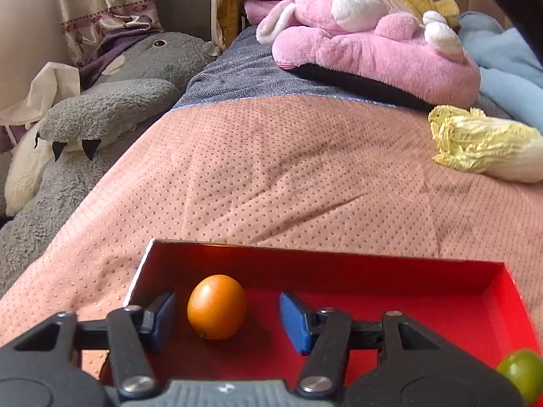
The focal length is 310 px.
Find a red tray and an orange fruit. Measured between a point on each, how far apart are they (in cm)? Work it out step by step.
Red tray: pixel (469, 302), depth: about 15.6 cm
Orange fruit: pixel (217, 304), depth: about 13.4 cm
Offset across the image: about 17.3 cm
Depth offset = 15.6 - 13.4 = 2.2 cm
Straight-line distance = sqrt(offset across the image^2 + depth offset^2) = sqrt(17.3^2 + 2.2^2) = 17.4 cm
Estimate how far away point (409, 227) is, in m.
0.21
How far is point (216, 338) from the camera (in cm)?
13.9
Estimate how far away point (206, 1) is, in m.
1.26
